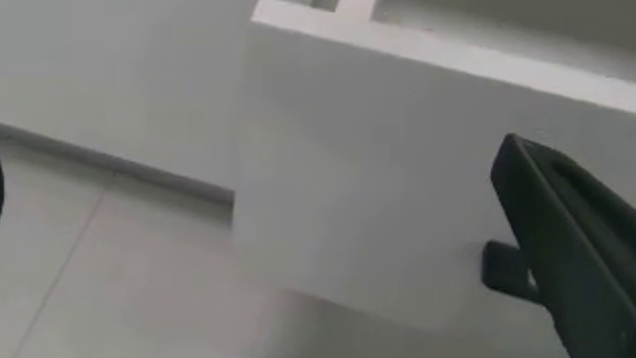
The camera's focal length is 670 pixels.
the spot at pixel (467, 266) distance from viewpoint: 0.379 metres
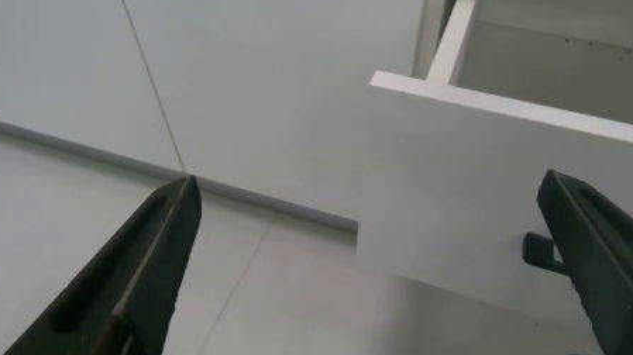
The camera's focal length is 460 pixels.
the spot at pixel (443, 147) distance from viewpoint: 0.322 metres
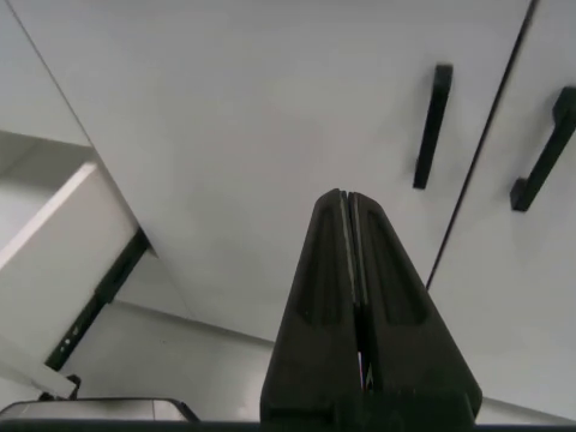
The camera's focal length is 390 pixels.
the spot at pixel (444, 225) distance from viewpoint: 0.391 metres
